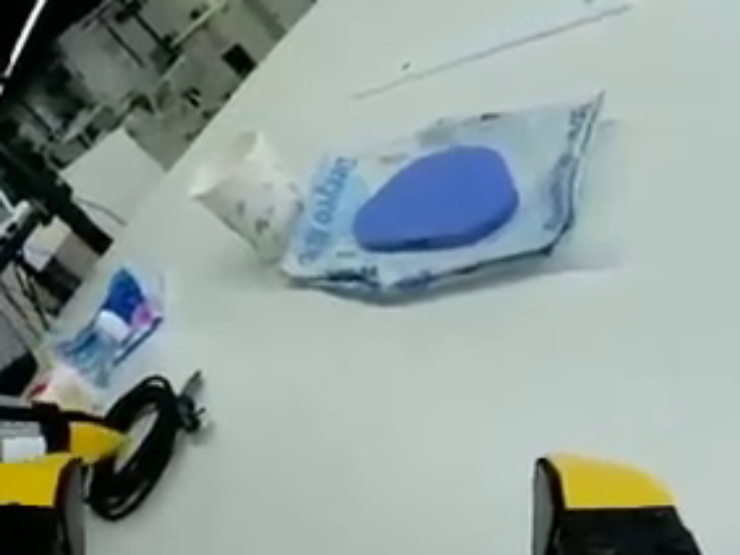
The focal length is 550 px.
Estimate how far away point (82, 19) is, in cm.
512.9
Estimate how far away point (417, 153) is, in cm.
36.4
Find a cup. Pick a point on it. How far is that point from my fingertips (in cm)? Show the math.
Where the fingertips would meet: at (340, 442), depth: about 12.8 cm
Cup: at (241, 181), depth: about 37.8 cm
Ahead = object depth - fingertip depth = 37.8 - 12.8 = 25.0 cm
Right of the fingertips: about -4.8 cm
Down from the fingertips: about -7.9 cm
Total distance = sqrt(ahead^2 + right^2 + down^2) = sqrt(25.0^2 + (-4.8)^2 + (-7.9)^2) = 26.7 cm
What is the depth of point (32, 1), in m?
4.937
